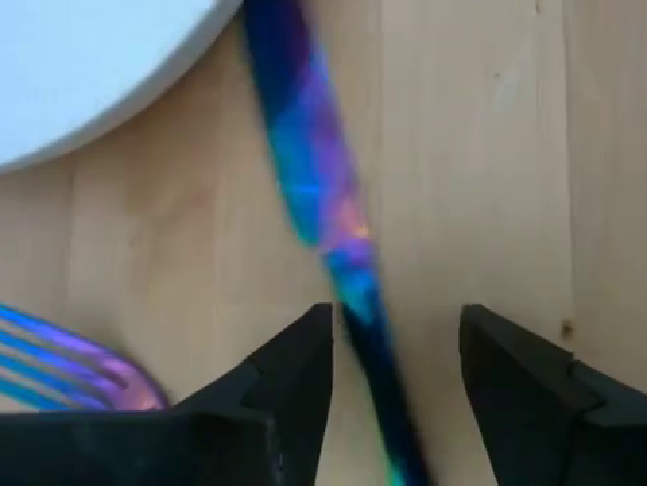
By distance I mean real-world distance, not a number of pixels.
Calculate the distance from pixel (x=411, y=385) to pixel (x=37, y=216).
Around 0.111 m, point to point.
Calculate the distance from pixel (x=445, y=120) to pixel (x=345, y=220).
Around 0.034 m, point to point.
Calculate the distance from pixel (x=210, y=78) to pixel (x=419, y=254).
Around 0.070 m, point to point.
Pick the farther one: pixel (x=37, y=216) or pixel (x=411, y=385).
The more distant is pixel (x=37, y=216).
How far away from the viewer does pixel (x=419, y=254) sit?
Close to 0.102 m.
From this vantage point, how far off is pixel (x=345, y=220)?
The camera is 0.107 m from pixel (x=345, y=220).
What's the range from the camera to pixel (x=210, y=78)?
About 0.116 m from the camera.
